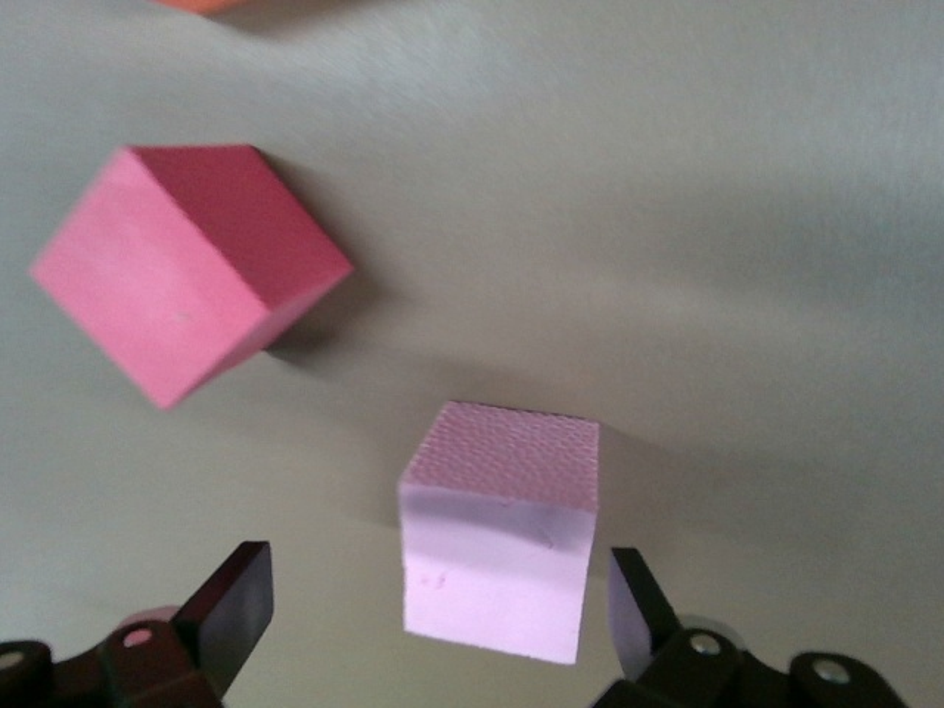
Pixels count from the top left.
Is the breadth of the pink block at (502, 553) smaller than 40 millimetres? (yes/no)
No.

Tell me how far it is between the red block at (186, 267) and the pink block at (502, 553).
About 128 millimetres.

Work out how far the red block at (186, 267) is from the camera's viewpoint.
About 166 millimetres.

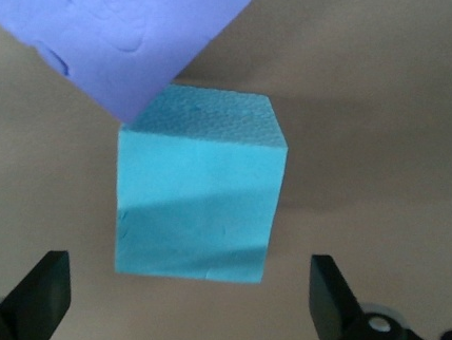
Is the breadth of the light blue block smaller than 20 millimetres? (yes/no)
No.

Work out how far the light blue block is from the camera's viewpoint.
About 142 millimetres.

